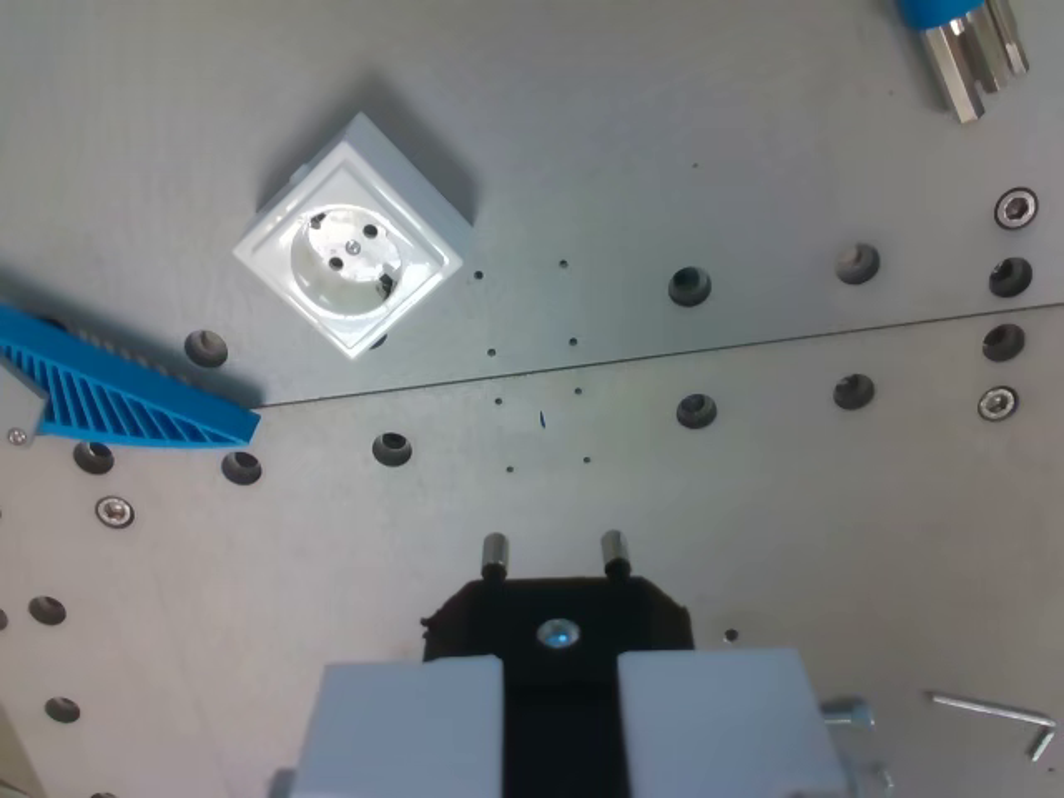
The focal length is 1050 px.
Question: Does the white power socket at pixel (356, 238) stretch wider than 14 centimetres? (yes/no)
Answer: No.

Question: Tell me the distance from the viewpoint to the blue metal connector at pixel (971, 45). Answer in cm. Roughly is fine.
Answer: 38 centimetres, roughly.

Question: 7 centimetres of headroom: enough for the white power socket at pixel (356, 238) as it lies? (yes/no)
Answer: Yes.

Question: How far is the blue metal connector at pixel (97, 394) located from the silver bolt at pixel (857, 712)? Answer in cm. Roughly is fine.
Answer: About 39 centimetres, straight-line.

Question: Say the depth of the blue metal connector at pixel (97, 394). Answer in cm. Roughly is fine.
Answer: About 42 centimetres from the camera.

